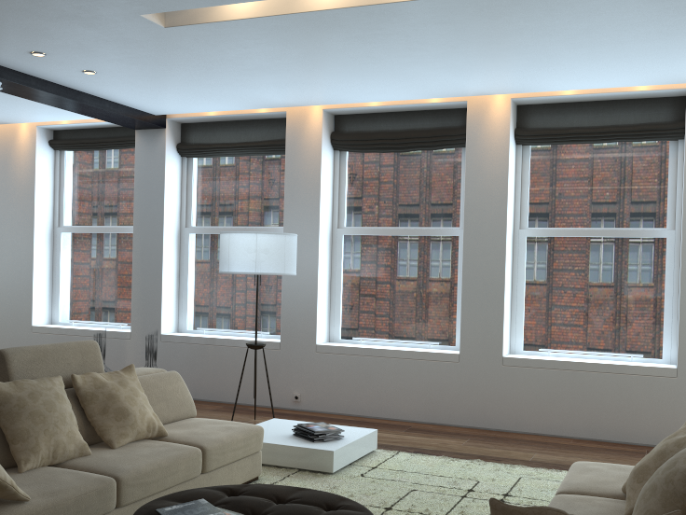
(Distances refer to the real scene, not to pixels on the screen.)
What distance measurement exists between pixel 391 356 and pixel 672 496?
199 inches

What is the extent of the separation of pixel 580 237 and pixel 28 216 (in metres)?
6.16

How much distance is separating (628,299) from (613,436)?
1222 mm

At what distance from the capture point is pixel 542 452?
6.61 metres

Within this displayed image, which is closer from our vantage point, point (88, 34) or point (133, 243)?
point (88, 34)

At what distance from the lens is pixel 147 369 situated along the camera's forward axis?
5.55 m

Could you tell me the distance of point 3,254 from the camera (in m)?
9.70

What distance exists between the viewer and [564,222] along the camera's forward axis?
25.2 feet

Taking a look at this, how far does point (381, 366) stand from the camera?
7.92 m

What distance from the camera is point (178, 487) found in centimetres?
445

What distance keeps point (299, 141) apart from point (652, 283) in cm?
358

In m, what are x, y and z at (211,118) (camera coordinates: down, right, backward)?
(-1.48, -1.41, -8.85)

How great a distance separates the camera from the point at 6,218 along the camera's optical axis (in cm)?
970

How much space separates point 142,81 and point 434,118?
9.16 feet

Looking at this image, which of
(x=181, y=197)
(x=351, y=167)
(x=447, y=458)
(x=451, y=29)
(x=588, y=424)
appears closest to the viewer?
(x=451, y=29)

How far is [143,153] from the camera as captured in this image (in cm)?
900

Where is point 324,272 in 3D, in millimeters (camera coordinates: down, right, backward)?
(157, -185, -8348)

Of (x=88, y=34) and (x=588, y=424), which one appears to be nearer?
(x=88, y=34)

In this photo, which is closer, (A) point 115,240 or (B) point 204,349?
(B) point 204,349

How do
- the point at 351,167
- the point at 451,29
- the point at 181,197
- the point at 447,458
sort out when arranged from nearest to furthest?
the point at 451,29 < the point at 447,458 < the point at 351,167 < the point at 181,197

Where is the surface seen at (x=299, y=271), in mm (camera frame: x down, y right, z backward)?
(136, -435, -8260)

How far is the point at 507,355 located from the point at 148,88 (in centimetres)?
405

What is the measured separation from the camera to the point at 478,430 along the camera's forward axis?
7482 mm
